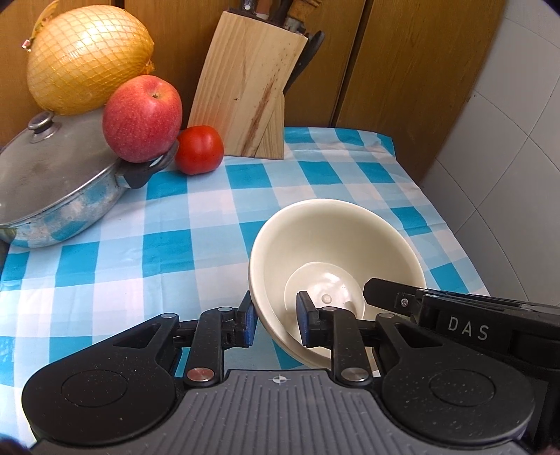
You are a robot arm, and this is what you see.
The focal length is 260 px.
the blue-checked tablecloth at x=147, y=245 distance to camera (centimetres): 25
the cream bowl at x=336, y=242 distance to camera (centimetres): 18
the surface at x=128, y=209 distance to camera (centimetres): 28
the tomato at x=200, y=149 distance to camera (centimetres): 30
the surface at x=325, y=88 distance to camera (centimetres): 41
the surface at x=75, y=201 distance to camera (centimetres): 19
